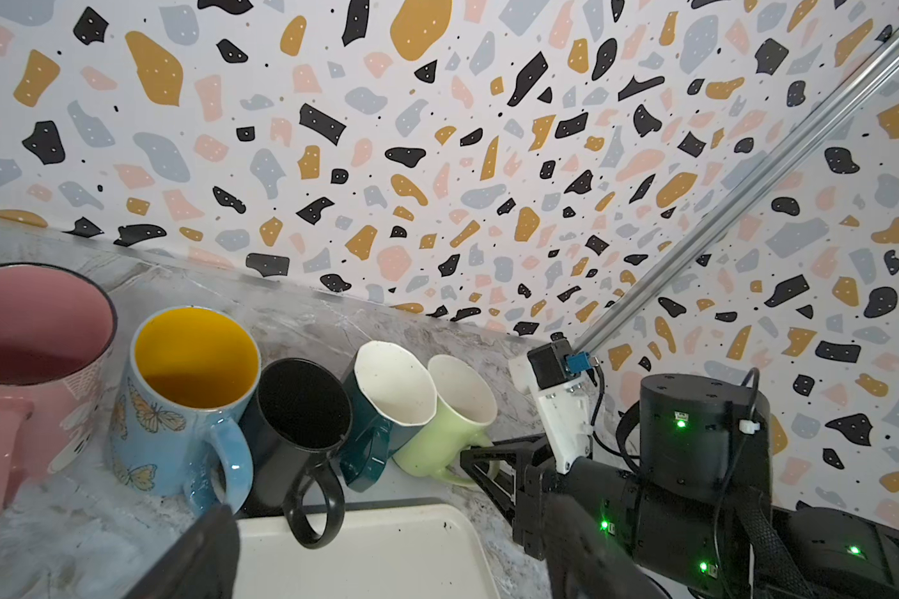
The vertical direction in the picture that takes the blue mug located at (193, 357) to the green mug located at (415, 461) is down.
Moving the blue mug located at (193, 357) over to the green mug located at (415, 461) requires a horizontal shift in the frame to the right.
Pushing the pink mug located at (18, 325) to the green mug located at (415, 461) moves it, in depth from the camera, farther
